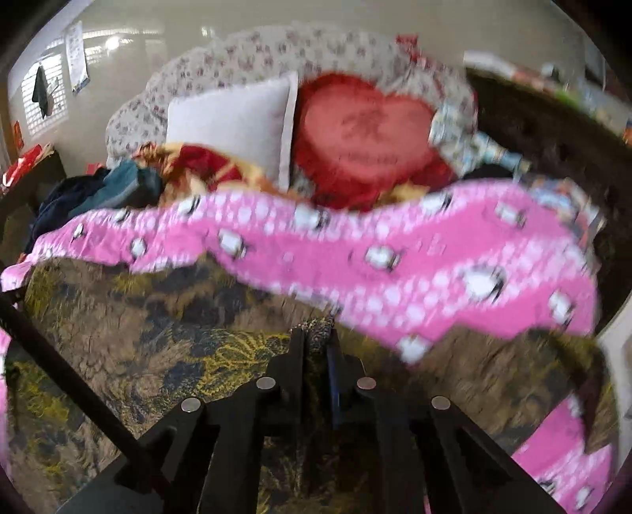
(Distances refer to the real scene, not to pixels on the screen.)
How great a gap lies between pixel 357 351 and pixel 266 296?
0.094 metres

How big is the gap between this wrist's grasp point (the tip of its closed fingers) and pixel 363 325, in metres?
0.115

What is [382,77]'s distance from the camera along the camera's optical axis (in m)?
0.503

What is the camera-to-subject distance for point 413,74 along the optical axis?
49.1 cm

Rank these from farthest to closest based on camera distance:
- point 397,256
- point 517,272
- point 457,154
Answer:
point 457,154, point 397,256, point 517,272

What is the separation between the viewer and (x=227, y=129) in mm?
496

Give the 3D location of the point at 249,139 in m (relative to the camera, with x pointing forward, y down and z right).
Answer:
(0.509, -0.318, -0.149)

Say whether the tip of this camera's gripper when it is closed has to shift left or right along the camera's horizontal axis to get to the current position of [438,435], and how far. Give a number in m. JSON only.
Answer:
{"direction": "right", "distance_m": 0.035}

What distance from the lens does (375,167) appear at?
47.1 centimetres

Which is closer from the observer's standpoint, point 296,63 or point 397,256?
point 397,256

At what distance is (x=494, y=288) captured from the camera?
0.673 ft

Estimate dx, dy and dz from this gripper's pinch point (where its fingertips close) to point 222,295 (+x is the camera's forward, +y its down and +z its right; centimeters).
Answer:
(7.9, -1.6, -8.1)

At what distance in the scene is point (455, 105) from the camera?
0.500 m

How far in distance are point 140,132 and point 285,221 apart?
2.440ft

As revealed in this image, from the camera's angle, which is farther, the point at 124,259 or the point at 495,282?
the point at 124,259

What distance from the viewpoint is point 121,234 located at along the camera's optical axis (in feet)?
1.080

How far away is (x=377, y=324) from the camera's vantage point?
231mm

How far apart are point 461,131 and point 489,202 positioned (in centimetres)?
35.0

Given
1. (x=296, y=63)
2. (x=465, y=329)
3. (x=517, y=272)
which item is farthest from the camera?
(x=296, y=63)

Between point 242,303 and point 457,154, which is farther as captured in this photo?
point 457,154

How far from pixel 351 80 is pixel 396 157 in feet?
0.955

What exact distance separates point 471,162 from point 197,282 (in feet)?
1.990

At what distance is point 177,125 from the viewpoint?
52.3cm

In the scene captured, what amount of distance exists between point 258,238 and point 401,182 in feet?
1.043

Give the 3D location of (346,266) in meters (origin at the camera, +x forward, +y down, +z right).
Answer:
(0.293, -0.007, 0.042)

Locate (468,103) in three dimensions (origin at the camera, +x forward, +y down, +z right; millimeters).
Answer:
(493, -518, 482)

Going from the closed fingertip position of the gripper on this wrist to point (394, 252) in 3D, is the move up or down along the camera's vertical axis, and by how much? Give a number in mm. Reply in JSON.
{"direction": "up", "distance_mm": 62}
